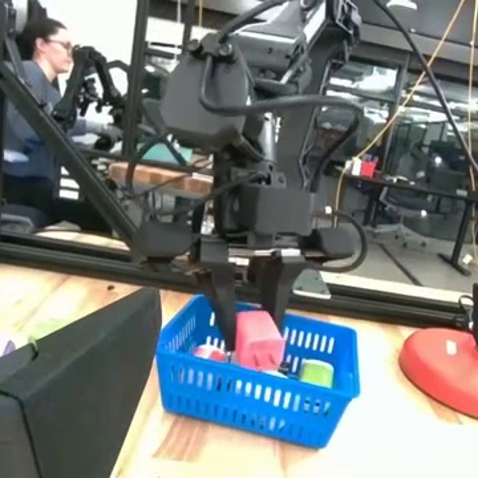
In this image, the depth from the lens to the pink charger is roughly 32.4 cm.
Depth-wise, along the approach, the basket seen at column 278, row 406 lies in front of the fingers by 14.6 cm.
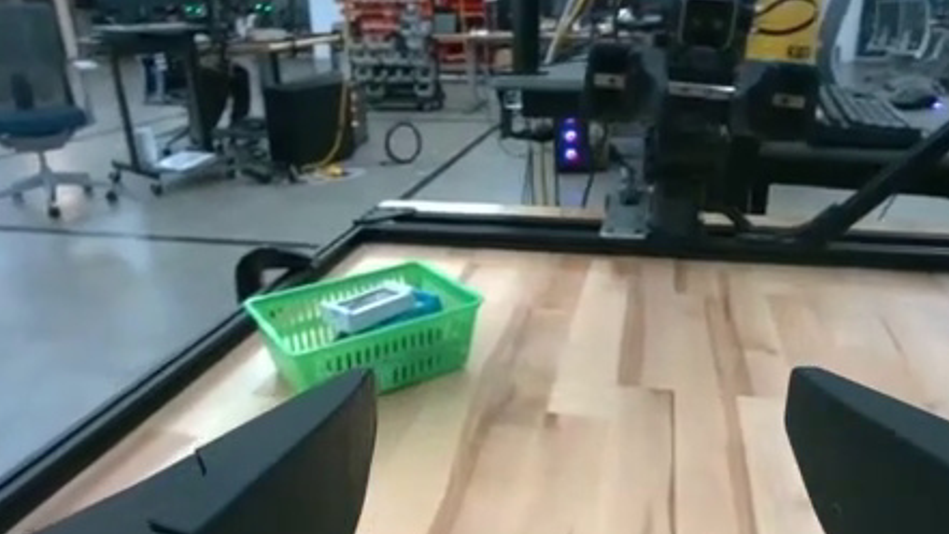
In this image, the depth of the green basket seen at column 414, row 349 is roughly 51.0 cm.
